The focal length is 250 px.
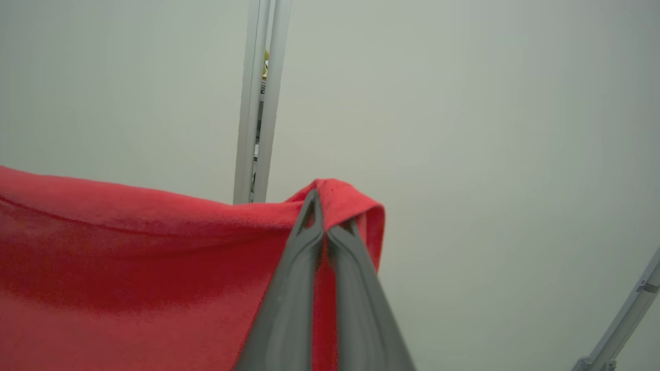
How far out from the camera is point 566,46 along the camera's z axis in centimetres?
51.3

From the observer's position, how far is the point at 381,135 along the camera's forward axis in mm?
568

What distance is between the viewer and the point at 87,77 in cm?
53.9

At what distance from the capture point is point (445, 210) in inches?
23.91

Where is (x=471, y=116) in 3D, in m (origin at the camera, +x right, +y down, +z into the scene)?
(0.310, -0.145, 0.554)

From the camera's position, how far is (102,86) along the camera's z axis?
54.4 cm

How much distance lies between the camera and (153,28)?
1.692 ft

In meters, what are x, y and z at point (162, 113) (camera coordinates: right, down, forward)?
(-0.373, -0.154, 0.558)

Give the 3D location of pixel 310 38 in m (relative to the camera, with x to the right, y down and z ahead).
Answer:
(-0.041, -0.297, 0.523)

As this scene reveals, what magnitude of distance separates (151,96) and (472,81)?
2.289 ft

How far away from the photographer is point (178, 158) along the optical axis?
582 millimetres

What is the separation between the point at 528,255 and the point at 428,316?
0.981 ft

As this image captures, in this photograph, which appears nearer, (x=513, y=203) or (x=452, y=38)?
(x=452, y=38)

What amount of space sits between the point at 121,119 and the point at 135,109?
4.3cm

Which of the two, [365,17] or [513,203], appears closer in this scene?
[365,17]

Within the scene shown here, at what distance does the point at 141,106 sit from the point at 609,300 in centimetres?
131.0

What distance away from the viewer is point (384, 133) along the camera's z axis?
56.7cm

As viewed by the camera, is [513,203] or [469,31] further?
[513,203]

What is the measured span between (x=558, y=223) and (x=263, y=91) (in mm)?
775

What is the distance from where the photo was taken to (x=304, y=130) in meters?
0.567

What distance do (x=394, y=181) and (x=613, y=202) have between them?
1.828 feet
